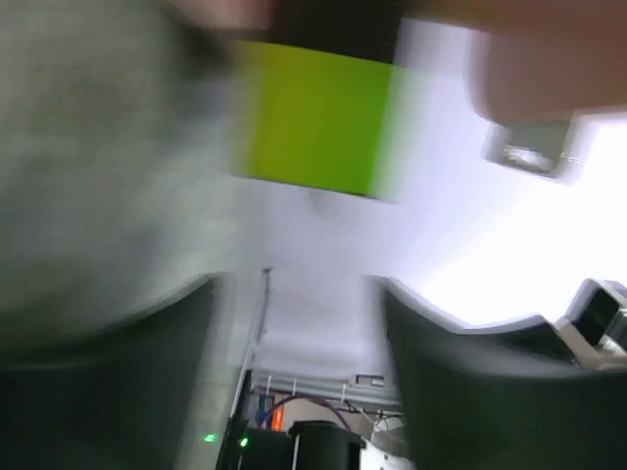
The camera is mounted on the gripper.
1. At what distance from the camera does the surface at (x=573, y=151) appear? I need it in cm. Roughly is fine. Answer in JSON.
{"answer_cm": 21}
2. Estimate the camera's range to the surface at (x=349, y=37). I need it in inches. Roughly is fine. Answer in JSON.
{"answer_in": 5}
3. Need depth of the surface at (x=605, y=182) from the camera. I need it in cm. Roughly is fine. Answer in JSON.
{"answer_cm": 55}
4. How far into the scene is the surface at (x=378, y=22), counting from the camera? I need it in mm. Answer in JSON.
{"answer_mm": 126}
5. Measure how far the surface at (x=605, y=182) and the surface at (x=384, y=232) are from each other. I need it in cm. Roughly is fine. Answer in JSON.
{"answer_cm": 32}
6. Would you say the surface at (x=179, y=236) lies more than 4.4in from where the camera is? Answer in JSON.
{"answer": true}
